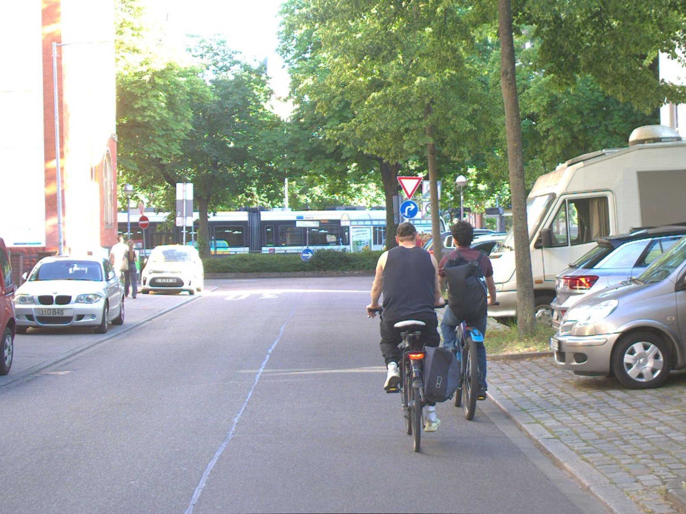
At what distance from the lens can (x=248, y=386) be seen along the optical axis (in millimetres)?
16572

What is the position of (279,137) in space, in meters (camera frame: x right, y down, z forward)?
(-2.85, -5.33, 65.75)

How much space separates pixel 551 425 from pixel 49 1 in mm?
34270

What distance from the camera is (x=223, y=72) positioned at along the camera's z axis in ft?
219

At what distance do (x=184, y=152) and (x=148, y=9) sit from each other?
577 centimetres

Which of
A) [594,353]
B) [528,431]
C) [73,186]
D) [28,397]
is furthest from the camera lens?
[73,186]

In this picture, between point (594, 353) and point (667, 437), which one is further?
point (594, 353)

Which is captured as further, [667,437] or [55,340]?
[55,340]

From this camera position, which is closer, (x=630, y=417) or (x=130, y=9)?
(x=630, y=417)

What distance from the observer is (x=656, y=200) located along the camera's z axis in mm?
21443

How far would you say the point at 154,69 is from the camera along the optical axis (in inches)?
2157

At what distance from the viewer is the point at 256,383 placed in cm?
1709

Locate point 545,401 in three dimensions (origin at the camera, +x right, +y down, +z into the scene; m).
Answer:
(2.00, 1.43, 14.52)

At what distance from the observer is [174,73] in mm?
55435

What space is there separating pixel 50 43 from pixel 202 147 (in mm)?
20360

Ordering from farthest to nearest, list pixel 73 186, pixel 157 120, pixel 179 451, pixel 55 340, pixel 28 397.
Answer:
pixel 157 120
pixel 73 186
pixel 55 340
pixel 28 397
pixel 179 451

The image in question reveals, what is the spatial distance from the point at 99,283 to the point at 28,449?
15834mm

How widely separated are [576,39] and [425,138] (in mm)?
12810

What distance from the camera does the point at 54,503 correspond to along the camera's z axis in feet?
29.7

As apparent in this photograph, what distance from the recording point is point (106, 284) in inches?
1077

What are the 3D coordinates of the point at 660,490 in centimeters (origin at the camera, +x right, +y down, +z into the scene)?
(198, 145, 916)

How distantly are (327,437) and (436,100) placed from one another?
23.1m

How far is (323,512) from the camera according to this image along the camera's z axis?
858cm
